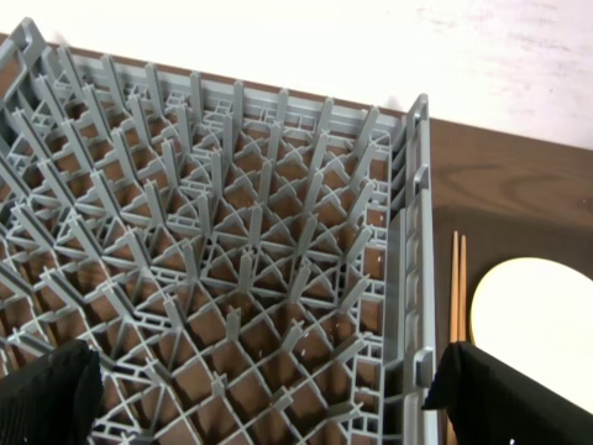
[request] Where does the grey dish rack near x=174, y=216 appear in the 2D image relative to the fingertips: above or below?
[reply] above
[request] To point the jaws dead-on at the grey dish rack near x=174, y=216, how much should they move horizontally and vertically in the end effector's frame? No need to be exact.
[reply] left 10 cm, down 12 cm
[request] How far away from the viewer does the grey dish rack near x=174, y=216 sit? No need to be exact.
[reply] 46 cm
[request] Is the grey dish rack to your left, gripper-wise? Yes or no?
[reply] yes
